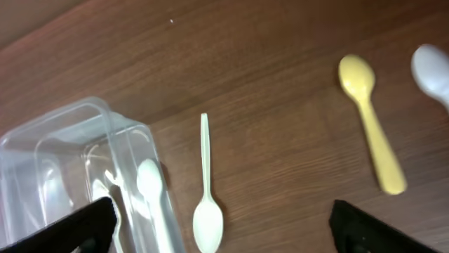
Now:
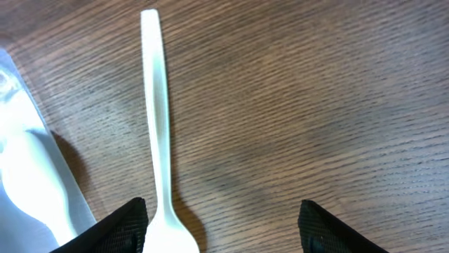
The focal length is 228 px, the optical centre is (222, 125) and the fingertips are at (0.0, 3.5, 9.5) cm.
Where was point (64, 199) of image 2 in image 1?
[160, 190]
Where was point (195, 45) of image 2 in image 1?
[220, 126]
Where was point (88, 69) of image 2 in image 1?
[177, 134]
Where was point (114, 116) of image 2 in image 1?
[185, 153]
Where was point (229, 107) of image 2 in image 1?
[234, 150]
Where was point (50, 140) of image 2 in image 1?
[158, 163]
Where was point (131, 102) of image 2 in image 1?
[193, 148]
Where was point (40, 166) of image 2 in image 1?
[154, 173]
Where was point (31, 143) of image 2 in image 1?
[151, 164]
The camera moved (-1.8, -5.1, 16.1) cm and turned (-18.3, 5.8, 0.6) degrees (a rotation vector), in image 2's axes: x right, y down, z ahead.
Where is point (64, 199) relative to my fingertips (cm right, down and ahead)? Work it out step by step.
Same point in image 1: (160, 190)
Lens distortion: small
Without the rotation = (160, 190) rotated by (18.3, -5.8, -0.6) degrees = (138, 117)
Parallax in y = 117 - 199 = -82 px
Pixels from centre = 117 - 125 = -8 px
Depth = (focal length * move down - pixels from centre * move ahead) / parallax = (228 * (-5.1) - (-8) * 16.1) / (-82) = (-1162.8 - (-128.8)) / (-82) = -1034 / (-82) = 12.6 cm
Right of the camera = (x - centre x) * depth / focal length = (64 - 222) * 12.6 / 228 = -8.7 cm
Down from the camera = (y - centre y) * depth / focal length = (199 - 125) * 12.6 / 228 = 4.1 cm
Offset = (right, down, depth) - fingertips = (-8.7, 4.1, 12.6) - (0.0, 3.5, 9.5) = (-8.7, 0.6, 3.1) cm
Is that point where the fingertips would close? no
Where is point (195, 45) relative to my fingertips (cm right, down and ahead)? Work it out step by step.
Same point in image 1: (220, 126)
Lens distortion: small
Without the rotation = (220, 126) rotated by (18.3, -5.8, -0.6) degrees = (196, 51)
Parallax in y = 51 - 45 = 6 px, too small to triangulate
Depth by eye: about 10.9 cm
Right of the camera = (x - centre x) * depth / focal length = (195 - 222) * 10.9 / 228 = -1.3 cm
Down from the camera = (y - centre y) * depth / focal length = (45 - 125) * 10.9 / 228 = -3.8 cm
Offset = (right, down, depth) - fingertips = (-1.3, -3.8, 10.9) - (0.0, 3.5, 9.5) = (-1.3, -7.3, 1.4) cm
Is that point where the fingertips would close? no
